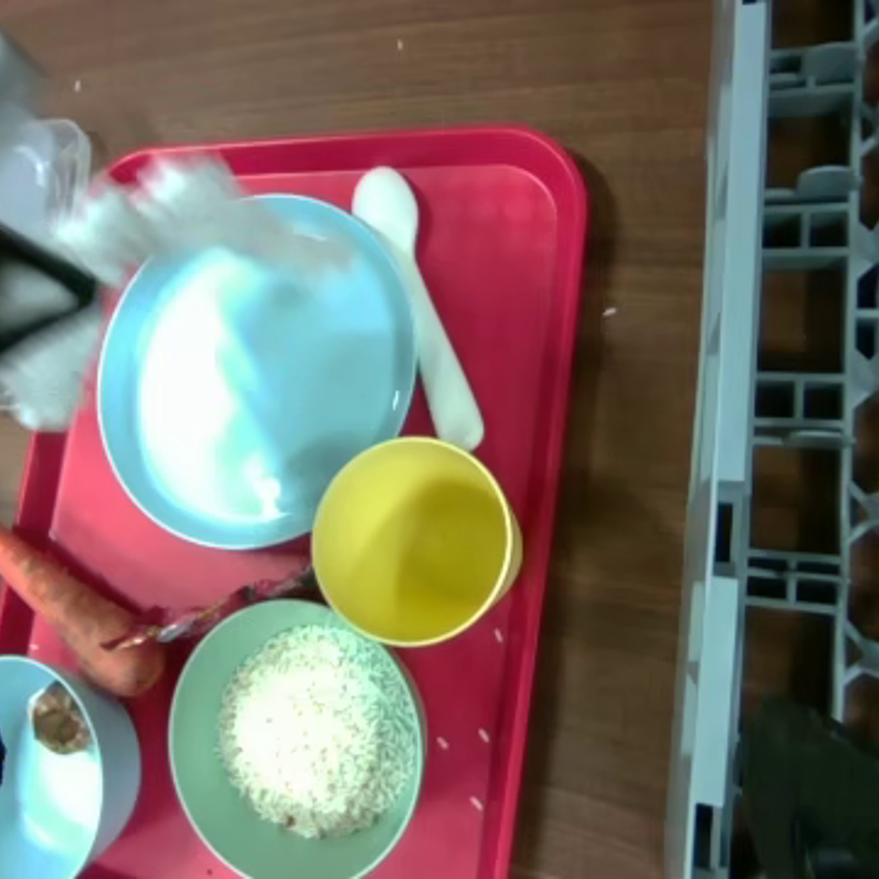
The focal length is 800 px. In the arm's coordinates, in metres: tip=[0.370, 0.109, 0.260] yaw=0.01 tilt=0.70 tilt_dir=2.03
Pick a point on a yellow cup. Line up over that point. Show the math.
Yellow cup: at (416, 540)
Going straight down, the gripper lands at: (577, 630)
Error right in the picture ≈ -0.069 m
Error up in the picture ≈ 0.040 m
Picture right, in the arm's axes = (cos(yaw), sin(yaw)) = (cos(0.01), sin(0.01)) = (1.000, 0.010)
Picture up, in the arm's axes = (-sin(yaw), cos(yaw)) = (-0.010, 1.000)
Move = error right * picture right + error up * picture up = -0.069 * (1.000, 0.010) + 0.040 * (-0.010, 1.000) = (-0.069, 0.039) m
Target = tip + move = (0.370, 0.109) + (-0.069, 0.039) = (0.301, 0.148) m
Distance to move = sqrt((-0.069)^2 + 0.039^2) = 0.079 m
Lined up already (within 0.02 m)? 0.079 >= 0.02, so no
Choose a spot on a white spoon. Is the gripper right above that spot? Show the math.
White spoon: at (384, 196)
Going straight down, the gripper lands at: (577, 630)
Error right in the picture ≈ -0.084 m
Error up in the picture ≈ 0.213 m
Picture right, in the arm's axes = (cos(yaw), sin(yaw)) = (cos(0.01), sin(0.01)) = (1.000, 0.010)
Picture up, in the arm's axes = (-sin(yaw), cos(yaw)) = (-0.010, 1.000)
Move = error right * picture right + error up * picture up = -0.084 * (1.000, 0.010) + 0.213 * (-0.010, 1.000) = (-0.086, 0.212) m
Target = tip + move = (0.370, 0.109) + (-0.086, 0.212) = (0.284, 0.321) m
Distance to move = sqrt((-0.086)^2 + 0.212^2) = 0.229 m
Lined up (within 0.02 m)? 0.229 >= 0.02, so no
